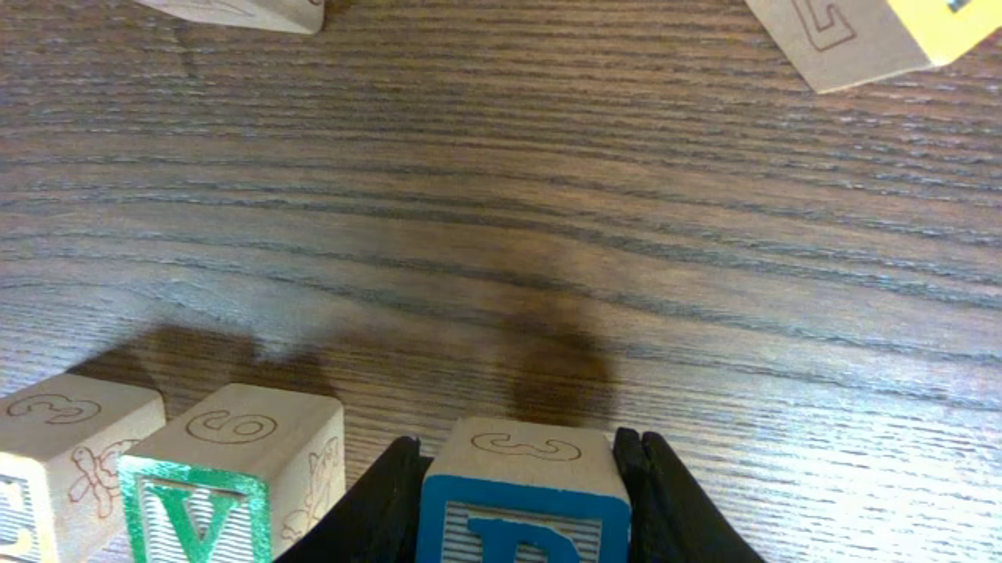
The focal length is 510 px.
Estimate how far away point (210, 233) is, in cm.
11.2
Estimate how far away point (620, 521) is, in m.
0.071
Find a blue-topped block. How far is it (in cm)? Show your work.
Location: (523, 494)
Opposite edges: (423, 490), (625, 490)
Size in the image = 625 - 423 = 202 px
True size ≈ 2.9 cm
Depth = focal length · true size / size in the image = 510 · 2.9 / 202 = 7.3 cm
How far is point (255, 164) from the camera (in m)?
0.107
